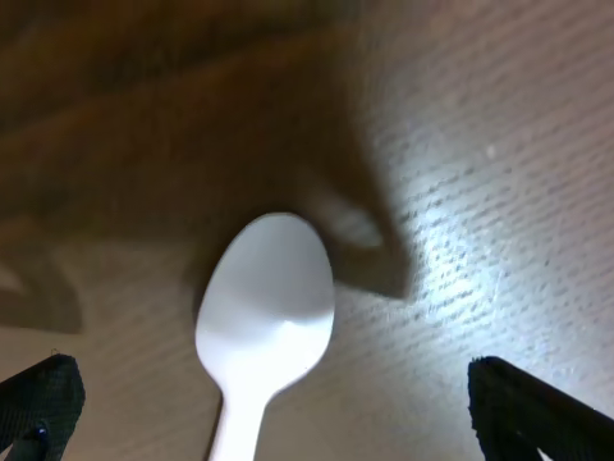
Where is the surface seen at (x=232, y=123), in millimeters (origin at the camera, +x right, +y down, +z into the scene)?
(-16, -22, 86)

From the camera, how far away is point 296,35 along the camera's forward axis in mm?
81

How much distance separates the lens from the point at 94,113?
0.08 metres

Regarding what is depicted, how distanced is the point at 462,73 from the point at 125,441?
13.6 centimetres

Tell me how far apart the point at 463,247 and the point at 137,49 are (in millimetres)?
89

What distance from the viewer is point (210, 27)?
0.08 meters

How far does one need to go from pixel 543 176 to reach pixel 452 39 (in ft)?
0.14

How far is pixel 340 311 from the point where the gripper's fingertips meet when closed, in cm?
2.9

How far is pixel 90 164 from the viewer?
0.278ft

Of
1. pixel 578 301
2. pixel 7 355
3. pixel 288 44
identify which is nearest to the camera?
pixel 288 44

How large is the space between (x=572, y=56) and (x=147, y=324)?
116 millimetres

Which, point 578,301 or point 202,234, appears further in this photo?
point 578,301

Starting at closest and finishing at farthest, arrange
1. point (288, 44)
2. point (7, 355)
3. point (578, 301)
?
point (288, 44), point (7, 355), point (578, 301)

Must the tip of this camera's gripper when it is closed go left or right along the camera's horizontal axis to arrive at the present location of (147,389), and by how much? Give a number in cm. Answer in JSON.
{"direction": "left", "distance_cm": 3.6}

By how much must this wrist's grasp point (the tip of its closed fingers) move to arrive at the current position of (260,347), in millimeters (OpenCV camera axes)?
(-2, -4, 12)

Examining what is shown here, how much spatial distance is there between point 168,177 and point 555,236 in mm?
98

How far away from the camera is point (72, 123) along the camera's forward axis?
3.18 inches

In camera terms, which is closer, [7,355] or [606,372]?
[7,355]

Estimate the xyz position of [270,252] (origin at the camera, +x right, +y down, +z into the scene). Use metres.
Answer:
(-0.009, 0.005, 0.100)

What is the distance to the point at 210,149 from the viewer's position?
0.288ft

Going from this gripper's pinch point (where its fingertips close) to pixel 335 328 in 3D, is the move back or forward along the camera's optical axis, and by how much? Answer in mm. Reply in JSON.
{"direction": "forward", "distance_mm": 21}

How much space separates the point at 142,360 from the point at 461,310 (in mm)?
89

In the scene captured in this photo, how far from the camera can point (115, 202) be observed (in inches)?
3.52

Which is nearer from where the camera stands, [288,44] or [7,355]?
[288,44]

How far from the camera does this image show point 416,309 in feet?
0.38

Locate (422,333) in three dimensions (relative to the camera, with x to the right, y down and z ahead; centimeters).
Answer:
(3.2, 2.9, 12.1)

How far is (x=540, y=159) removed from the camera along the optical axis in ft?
0.34
